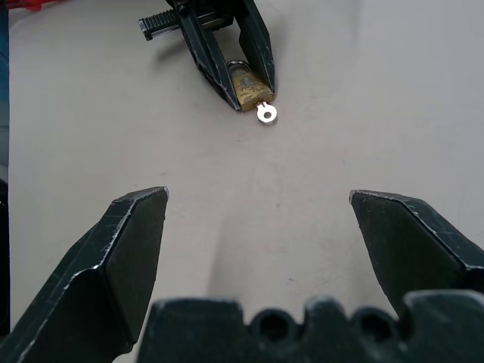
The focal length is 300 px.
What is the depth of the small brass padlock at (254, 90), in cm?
19.1
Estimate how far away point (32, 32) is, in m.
0.244
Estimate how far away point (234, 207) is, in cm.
16.4
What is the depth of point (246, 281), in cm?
14.5
